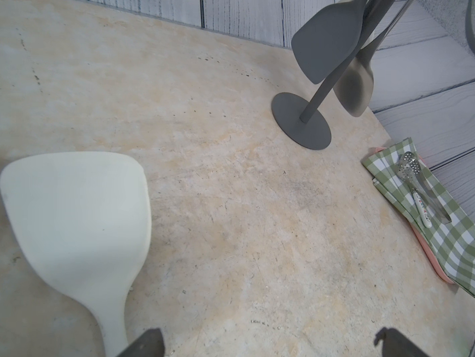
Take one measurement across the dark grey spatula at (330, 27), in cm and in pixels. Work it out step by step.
Real size ≈ 7.1 cm
Opposite edges: (316, 13), (352, 51)
Apparent size = √((352 - 316)² + (51 - 13)²) = 52 px
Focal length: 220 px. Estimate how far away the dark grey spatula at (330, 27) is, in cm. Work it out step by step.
Depth = focal length × real size / apparent size = 220 × 7.1 / 52 = 30.0 cm
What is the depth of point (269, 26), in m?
0.521
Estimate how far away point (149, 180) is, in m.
0.244
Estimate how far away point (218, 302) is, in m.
0.224
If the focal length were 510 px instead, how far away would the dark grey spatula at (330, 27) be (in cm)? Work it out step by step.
Depth = focal length × real size / apparent size = 510 × 7.1 / 52 = 69.6 cm
